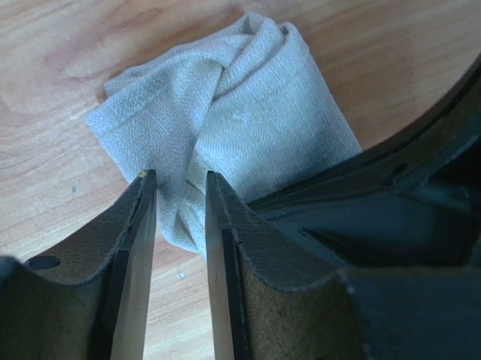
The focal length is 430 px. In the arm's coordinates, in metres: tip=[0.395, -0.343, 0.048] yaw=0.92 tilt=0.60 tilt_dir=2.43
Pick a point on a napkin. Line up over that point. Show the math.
Napkin: pixel (230, 105)
Going straight down, the gripper lands at: (181, 179)
Error right in the picture ≈ 0.016 m
Error up in the picture ≈ 0.026 m
Picture right, in the arm's axes = (cos(yaw), sin(yaw)) = (cos(0.92), sin(0.92)) = (0.606, 0.796)
Picture up, in the arm's axes = (-sin(yaw), cos(yaw)) = (-0.796, 0.606)
Move = error right × picture right + error up × picture up = 0.016 × (0.606, 0.796) + 0.026 × (-0.796, 0.606) = (-0.011, 0.028) m
Target = tip + move = (0.395, -0.343) + (-0.011, 0.028) = (0.384, -0.315) m
Distance to move = √((-0.011)² + 0.028²) = 0.030 m
Already lined up (within 0.02 m)? 0.030 ≥ 0.02, so no
